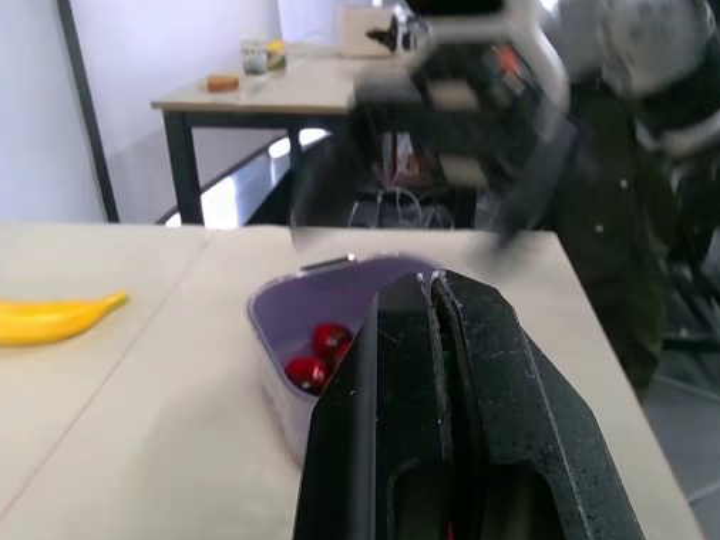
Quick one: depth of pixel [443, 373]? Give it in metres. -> About 0.067 m
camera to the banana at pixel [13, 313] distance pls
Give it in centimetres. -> About 47.0 cm
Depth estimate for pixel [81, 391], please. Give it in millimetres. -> About 424 mm
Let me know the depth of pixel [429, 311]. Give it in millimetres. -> About 77 mm
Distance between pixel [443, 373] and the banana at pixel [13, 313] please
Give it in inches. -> About 19.7 in
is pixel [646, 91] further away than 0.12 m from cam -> Yes
